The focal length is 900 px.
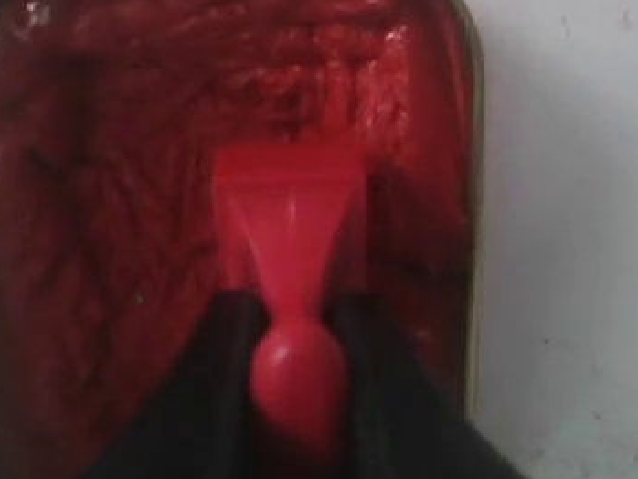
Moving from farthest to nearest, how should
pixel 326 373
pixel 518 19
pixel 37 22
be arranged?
1. pixel 518 19
2. pixel 37 22
3. pixel 326 373

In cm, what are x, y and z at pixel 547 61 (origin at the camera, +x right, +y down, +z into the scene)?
(3.8, -3.0, 15.1)

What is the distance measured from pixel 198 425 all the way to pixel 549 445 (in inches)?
3.92

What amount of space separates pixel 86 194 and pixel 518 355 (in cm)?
8.1

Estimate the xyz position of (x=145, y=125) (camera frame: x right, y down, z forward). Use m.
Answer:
(-0.027, -0.018, 0.139)

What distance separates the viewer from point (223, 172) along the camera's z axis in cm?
12.2

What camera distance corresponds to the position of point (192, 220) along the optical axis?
0.145 m

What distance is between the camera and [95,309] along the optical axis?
0.484 ft

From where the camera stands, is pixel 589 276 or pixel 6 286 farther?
pixel 589 276

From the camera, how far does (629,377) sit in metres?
0.171

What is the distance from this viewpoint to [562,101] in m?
0.153

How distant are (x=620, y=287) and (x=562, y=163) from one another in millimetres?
26

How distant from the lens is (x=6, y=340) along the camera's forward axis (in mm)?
144

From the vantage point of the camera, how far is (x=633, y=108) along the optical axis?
0.155 metres

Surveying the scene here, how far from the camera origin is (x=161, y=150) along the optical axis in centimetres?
14.2

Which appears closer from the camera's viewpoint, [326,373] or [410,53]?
[326,373]

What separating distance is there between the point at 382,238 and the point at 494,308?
0.099 ft

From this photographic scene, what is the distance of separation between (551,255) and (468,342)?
0.073 feet

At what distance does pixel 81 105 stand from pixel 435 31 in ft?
0.182

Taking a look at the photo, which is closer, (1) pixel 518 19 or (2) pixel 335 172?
(2) pixel 335 172

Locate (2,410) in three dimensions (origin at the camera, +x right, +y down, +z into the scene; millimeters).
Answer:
(-51, 27, 147)

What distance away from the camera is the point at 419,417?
0.089 metres

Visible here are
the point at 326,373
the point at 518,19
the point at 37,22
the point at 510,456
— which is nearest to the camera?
the point at 326,373
